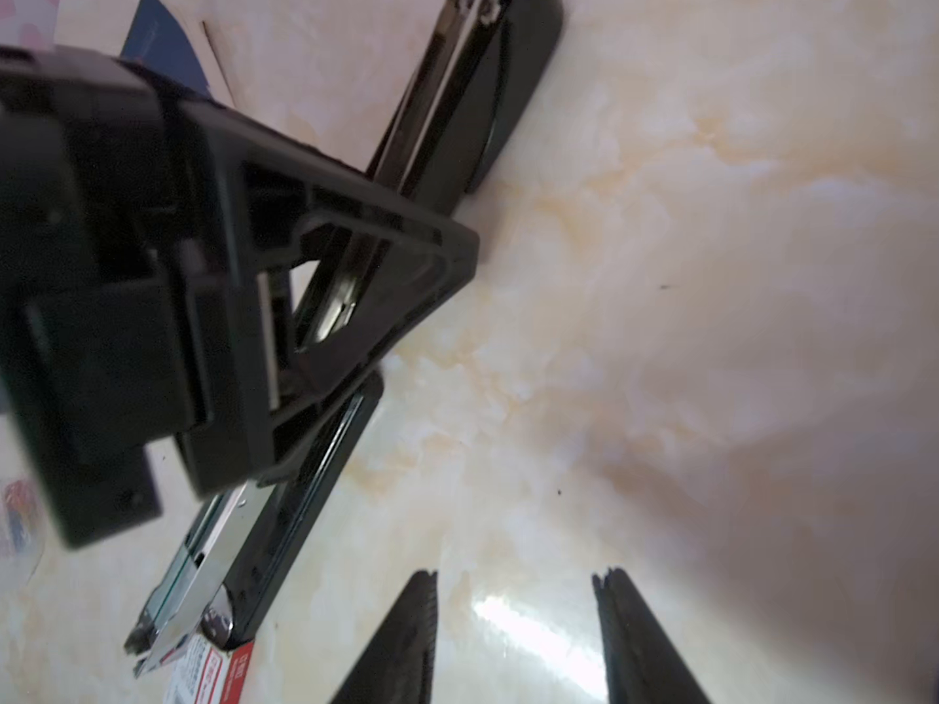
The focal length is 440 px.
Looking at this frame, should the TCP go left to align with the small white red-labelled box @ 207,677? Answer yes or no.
yes
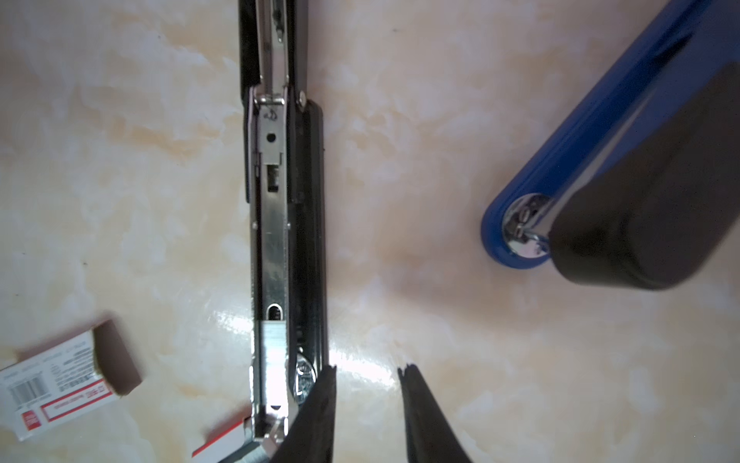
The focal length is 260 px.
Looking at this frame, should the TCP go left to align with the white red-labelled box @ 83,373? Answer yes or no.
yes
